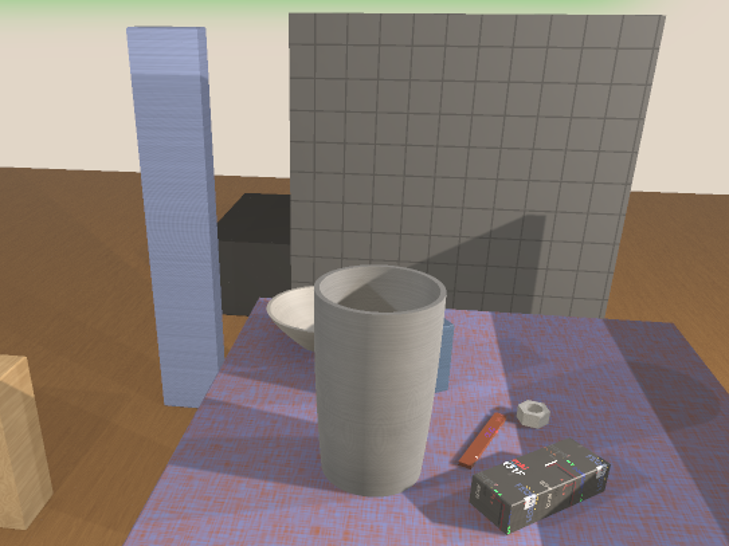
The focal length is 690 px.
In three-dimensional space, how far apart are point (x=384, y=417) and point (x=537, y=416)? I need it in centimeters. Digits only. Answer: 19.9
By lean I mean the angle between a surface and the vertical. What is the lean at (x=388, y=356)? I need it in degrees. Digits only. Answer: 1
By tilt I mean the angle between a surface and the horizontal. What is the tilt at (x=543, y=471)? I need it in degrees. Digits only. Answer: 0
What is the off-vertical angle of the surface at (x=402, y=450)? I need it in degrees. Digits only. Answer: 4
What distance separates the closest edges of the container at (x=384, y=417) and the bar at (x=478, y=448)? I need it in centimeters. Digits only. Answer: 3.2
